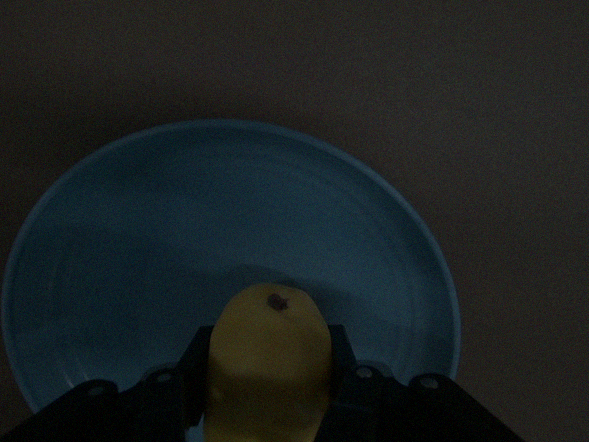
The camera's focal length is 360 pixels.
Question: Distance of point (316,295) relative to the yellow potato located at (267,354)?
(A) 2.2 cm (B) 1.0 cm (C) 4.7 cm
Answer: C

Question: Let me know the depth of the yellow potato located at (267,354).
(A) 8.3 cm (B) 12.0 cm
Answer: B

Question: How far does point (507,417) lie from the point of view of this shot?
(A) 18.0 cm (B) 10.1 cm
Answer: A

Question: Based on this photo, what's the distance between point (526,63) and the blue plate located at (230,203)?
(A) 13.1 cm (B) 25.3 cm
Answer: A

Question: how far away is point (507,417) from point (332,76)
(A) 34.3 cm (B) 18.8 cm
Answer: B

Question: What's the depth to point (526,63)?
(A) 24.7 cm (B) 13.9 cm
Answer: B

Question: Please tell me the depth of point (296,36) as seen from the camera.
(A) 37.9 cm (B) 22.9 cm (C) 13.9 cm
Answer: C

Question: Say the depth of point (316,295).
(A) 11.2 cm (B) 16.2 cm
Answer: B

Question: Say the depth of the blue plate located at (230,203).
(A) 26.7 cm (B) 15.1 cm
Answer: B

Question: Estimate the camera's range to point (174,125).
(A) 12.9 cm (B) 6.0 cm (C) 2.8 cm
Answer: A

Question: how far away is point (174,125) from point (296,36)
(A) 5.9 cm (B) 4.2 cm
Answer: A

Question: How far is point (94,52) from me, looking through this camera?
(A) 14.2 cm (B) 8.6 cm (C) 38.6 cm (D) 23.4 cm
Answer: A

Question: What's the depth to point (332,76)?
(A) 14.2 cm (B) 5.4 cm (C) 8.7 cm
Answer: A

